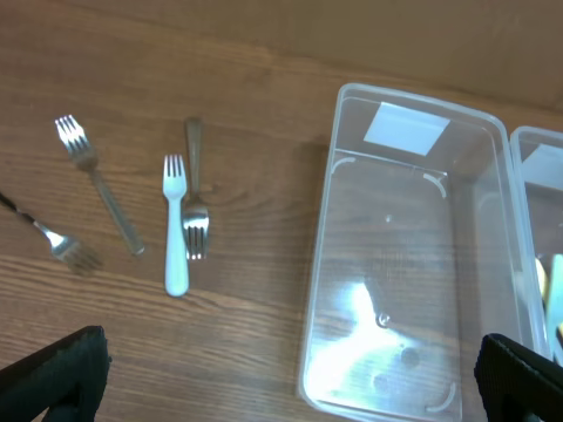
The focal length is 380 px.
If you want to line up with the metal fork at column 80, row 150, is it a left or a right move?
A. right
B. left
=> B. left
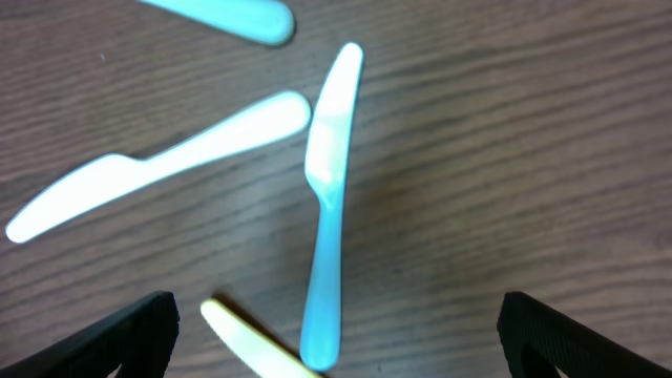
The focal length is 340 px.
If you want to line up with the pale plastic knife at column 116, row 174, is it a left or a right move?
A. right
B. left
=> B. left
